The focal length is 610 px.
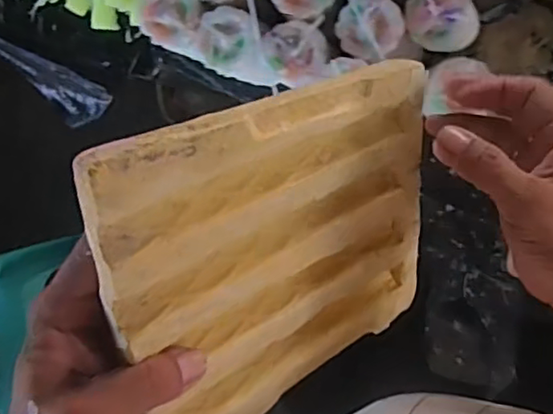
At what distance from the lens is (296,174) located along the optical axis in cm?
34.0

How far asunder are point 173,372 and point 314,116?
14.7 cm

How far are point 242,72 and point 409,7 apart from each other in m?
0.15

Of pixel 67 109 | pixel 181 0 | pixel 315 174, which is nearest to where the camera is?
pixel 315 174

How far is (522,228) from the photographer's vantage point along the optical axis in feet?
1.04

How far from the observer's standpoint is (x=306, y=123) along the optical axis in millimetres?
325

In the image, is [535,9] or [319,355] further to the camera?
[535,9]

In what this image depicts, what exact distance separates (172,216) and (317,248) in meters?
0.10

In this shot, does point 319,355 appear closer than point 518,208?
No

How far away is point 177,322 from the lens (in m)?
0.31

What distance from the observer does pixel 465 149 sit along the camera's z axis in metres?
0.33

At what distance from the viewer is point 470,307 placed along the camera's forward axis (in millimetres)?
1337

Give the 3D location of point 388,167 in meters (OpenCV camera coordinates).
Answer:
(0.071, -0.025, 0.383)

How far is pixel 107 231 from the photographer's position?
27.8 centimetres

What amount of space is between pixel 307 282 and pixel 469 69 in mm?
220

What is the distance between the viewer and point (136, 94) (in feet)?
2.58

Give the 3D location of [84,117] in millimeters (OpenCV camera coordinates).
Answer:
(-220, -105, 728)

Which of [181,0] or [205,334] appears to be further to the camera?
[181,0]

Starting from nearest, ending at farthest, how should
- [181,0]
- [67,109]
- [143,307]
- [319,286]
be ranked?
[143,307] → [319,286] → [181,0] → [67,109]

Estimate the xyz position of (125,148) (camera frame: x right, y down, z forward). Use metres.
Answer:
(-0.064, -0.025, 0.269)

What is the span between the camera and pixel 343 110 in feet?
1.11

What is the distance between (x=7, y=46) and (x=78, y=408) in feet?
1.84

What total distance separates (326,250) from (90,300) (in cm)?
13.9
